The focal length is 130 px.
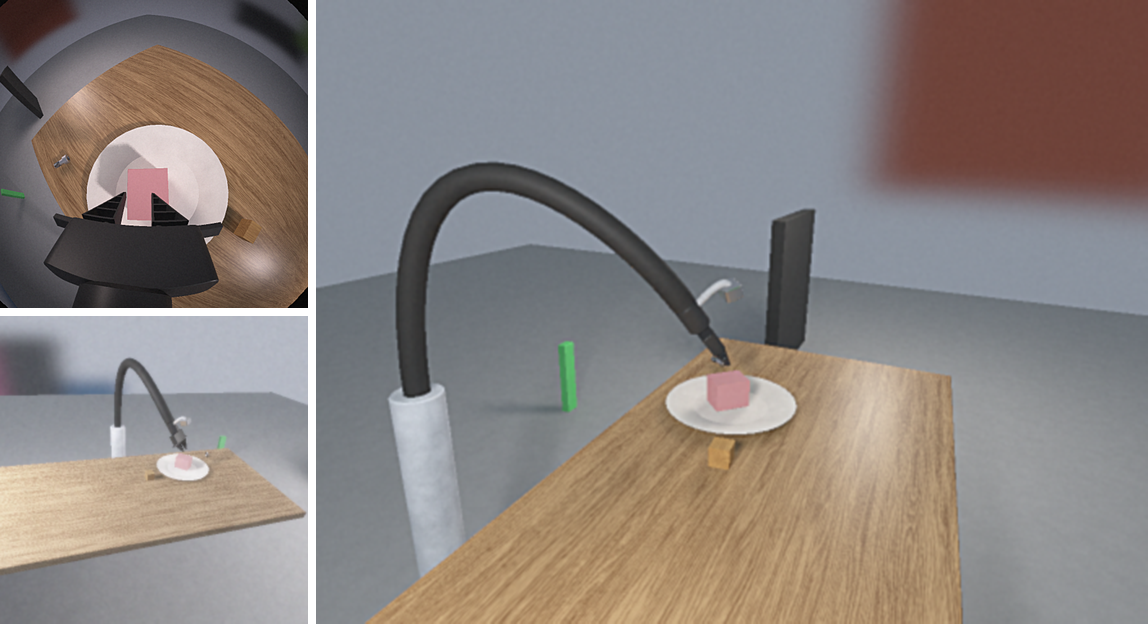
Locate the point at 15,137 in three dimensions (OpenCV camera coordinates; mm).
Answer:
(-2246, -272, 1222)

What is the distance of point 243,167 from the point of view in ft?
0.715

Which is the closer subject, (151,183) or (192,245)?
(192,245)

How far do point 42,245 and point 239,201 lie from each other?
1.696 meters

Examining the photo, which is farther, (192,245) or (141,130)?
(141,130)

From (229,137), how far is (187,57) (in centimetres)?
31.3

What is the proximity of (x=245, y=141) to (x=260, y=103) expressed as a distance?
17.4 cm

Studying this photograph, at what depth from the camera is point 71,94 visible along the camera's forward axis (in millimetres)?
1368

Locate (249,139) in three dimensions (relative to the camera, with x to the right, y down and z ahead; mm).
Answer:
(217, -33, 237)

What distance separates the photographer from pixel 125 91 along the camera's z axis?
0.291 metres

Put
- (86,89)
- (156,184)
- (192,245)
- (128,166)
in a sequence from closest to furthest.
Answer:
(192,245) → (156,184) → (128,166) → (86,89)

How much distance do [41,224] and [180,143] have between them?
5.048 ft

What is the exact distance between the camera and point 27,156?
3.589 ft

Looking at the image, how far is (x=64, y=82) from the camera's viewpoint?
1507 millimetres

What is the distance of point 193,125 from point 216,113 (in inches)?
2.76

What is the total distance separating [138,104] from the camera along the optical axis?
27.4 centimetres

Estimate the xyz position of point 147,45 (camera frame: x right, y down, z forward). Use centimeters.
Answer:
(-8.8, -190.7, 171.6)

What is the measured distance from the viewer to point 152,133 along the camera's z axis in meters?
0.234

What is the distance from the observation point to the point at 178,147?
226mm

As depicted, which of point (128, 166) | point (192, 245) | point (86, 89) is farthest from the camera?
point (86, 89)

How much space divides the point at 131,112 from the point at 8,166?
2.342 meters

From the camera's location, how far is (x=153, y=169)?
0.165m
